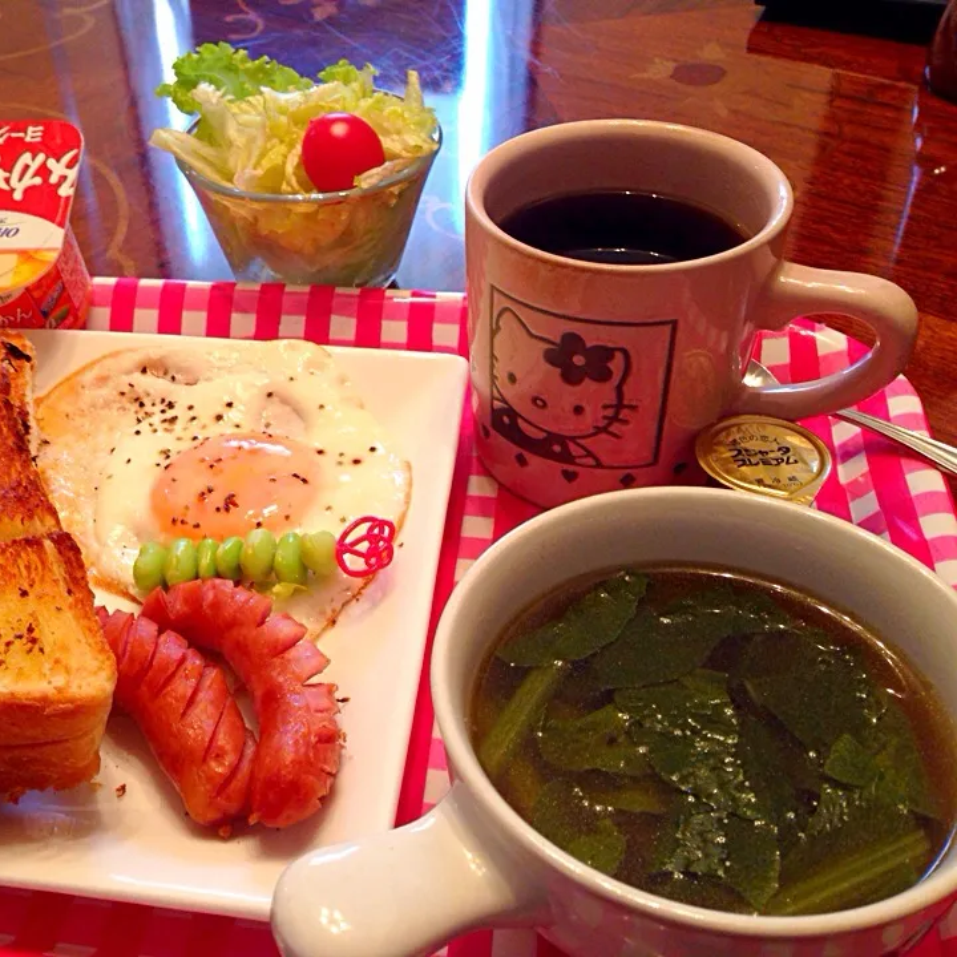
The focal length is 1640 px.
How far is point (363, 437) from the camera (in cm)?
43.9
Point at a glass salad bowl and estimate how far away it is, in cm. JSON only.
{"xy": [315, 227], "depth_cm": 46.9}
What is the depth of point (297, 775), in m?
0.338
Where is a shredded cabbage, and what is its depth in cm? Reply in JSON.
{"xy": [281, 117], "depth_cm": 49.6}
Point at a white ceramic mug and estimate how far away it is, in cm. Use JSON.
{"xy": [641, 323], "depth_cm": 35.3}
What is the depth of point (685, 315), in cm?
35.3
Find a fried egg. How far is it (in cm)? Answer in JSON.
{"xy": [214, 456], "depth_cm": 44.1}
